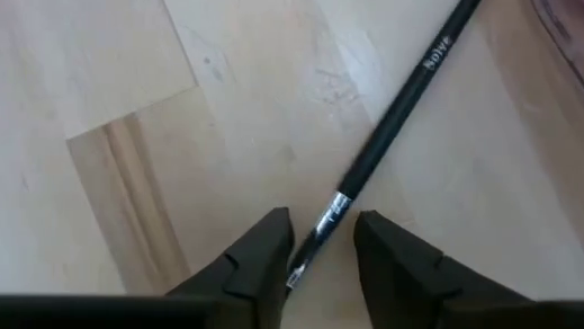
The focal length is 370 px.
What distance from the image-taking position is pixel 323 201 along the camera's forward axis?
0.322 ft

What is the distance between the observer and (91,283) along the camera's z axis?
94 millimetres

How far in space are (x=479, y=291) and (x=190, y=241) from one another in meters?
0.068

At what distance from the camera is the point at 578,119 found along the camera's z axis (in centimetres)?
10.3

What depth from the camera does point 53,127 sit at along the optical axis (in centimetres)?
9.5

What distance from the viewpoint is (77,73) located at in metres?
0.096

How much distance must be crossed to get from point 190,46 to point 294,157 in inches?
1.61

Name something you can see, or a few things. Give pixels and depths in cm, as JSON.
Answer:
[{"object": "thin dark-handled brush", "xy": [410, 91], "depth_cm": 9.9}]

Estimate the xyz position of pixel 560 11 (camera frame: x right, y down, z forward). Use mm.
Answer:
(75, -43, 102)

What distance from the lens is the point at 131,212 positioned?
0.313 ft

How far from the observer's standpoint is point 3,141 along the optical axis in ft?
0.310

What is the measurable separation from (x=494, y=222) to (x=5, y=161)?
13.2 centimetres

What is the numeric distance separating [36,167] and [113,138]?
0.021 meters

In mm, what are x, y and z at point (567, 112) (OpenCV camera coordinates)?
(77, -15, 103)

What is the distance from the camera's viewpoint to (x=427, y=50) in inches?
3.97
